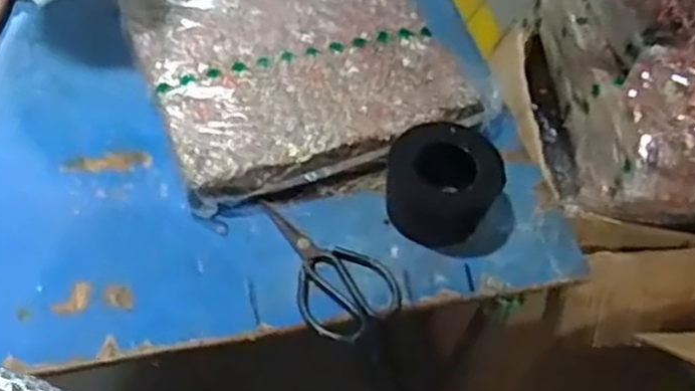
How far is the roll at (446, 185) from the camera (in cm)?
75.7
